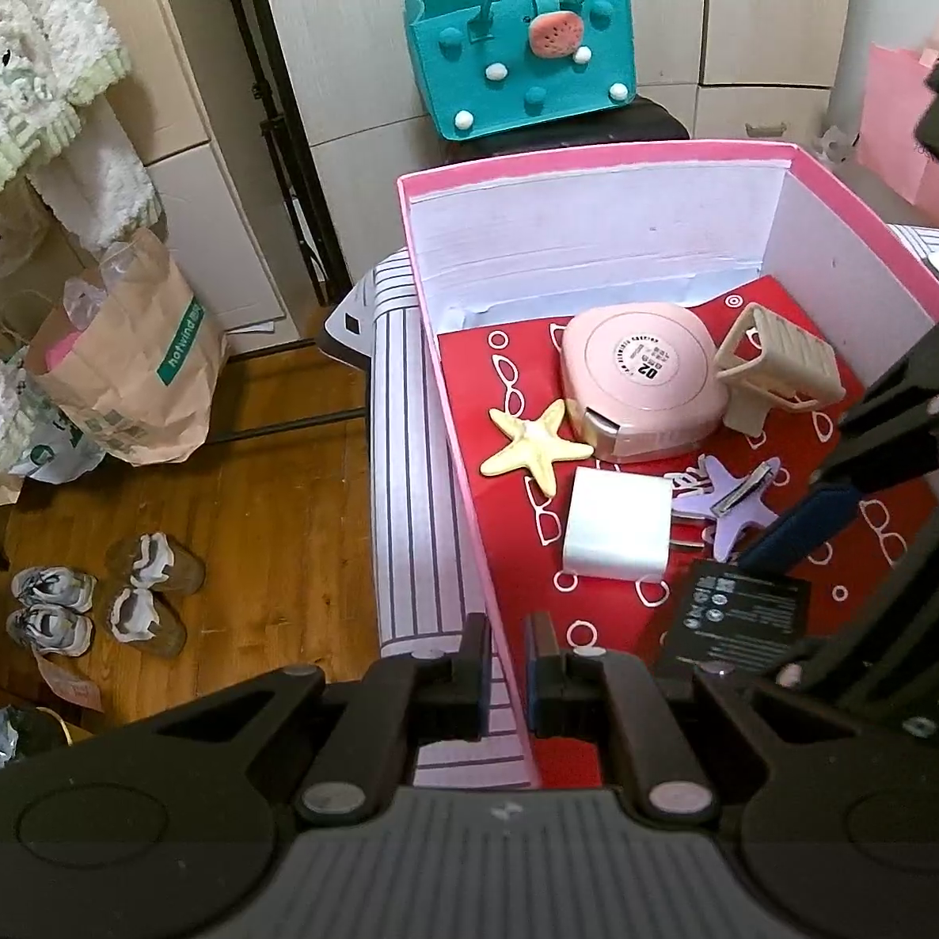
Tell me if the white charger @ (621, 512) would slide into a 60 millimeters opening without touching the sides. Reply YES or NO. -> YES
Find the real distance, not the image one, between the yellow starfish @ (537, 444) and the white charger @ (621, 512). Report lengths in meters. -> 0.053
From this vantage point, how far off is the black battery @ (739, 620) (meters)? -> 0.190
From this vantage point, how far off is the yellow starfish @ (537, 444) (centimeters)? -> 26.1
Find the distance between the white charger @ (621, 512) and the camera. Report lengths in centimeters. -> 22.9
